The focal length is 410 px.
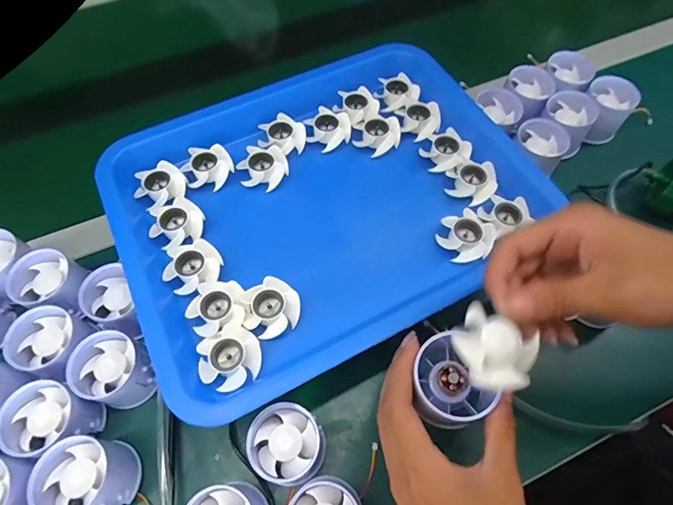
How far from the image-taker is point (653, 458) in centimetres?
42.8

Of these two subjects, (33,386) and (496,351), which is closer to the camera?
(496,351)

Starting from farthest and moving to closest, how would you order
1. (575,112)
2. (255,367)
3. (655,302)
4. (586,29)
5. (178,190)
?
(586,29) → (575,112) → (178,190) → (255,367) → (655,302)

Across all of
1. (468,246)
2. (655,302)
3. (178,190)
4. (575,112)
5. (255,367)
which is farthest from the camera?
(575,112)

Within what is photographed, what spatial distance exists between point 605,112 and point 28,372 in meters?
0.604

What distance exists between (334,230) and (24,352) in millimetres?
274

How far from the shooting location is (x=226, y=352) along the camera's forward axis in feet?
0.975

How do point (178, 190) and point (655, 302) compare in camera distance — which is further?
point (178, 190)

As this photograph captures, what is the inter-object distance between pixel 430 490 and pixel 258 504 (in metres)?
0.157

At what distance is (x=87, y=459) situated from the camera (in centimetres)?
29.5

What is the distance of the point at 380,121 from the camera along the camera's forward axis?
0.390 metres

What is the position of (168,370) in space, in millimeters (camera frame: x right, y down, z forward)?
(-111, 78, 270)

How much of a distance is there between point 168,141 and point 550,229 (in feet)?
1.039

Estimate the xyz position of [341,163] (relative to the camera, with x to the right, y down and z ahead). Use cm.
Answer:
(0.5, -8.4, 38.7)

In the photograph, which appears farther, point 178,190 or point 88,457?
point 178,190

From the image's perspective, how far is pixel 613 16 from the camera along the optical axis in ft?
3.576

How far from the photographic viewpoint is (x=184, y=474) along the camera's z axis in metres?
0.328

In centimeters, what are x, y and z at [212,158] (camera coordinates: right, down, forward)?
(-11.2, -8.4, 36.8)

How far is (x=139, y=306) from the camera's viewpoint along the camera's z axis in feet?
0.955

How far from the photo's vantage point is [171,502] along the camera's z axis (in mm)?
316

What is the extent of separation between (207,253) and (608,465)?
459mm

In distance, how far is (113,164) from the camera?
0.345 m

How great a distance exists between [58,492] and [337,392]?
211 mm
